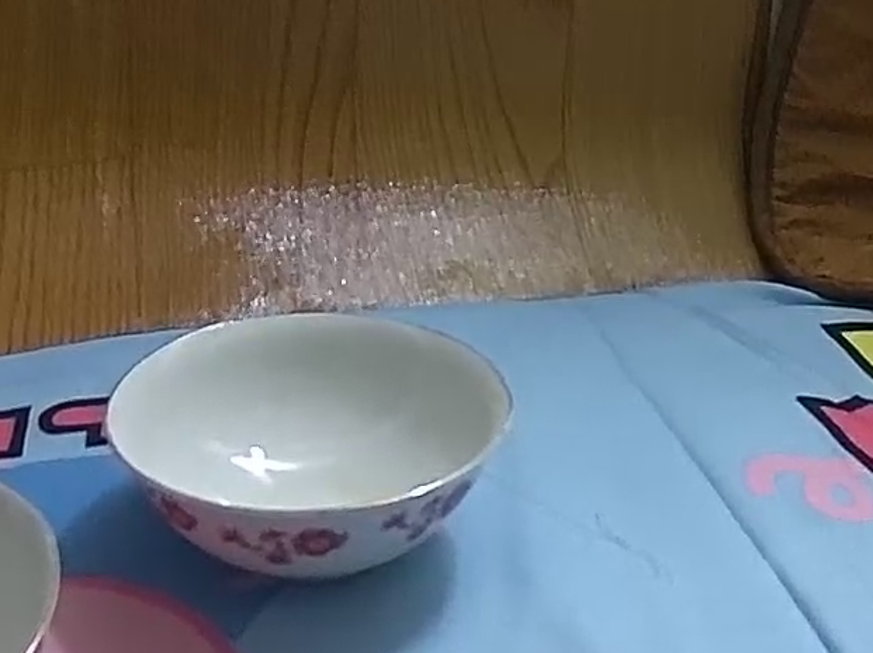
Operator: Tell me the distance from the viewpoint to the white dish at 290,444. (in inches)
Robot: ~10 inches
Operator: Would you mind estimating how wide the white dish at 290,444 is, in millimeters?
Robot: ~86 millimeters
